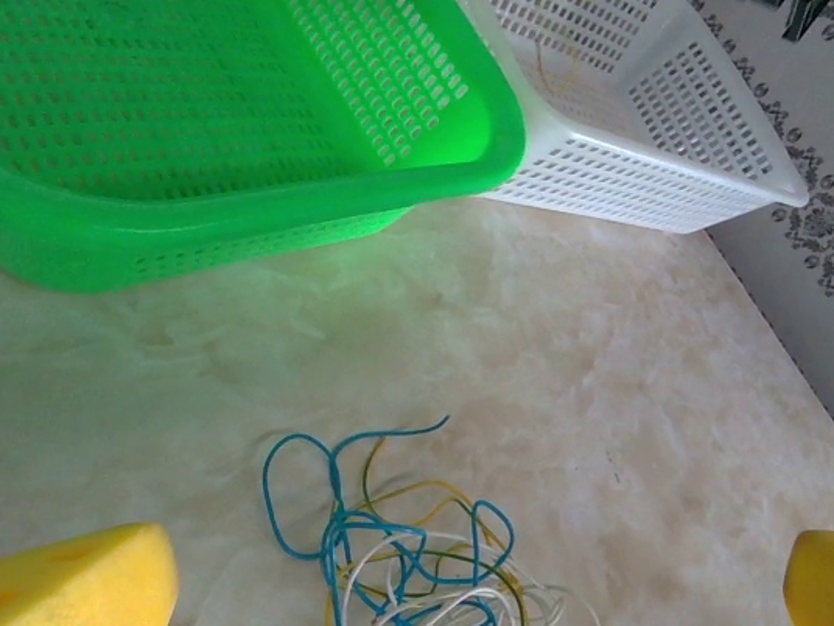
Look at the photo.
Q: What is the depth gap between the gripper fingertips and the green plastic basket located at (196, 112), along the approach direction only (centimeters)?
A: Still 26.4 cm.
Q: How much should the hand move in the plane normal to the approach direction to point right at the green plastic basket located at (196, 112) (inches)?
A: Shift 5.8 in left and 1.5 in up.
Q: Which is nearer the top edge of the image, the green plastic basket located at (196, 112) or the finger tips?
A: The green plastic basket located at (196, 112) is closer to the top edge than the finger tips.
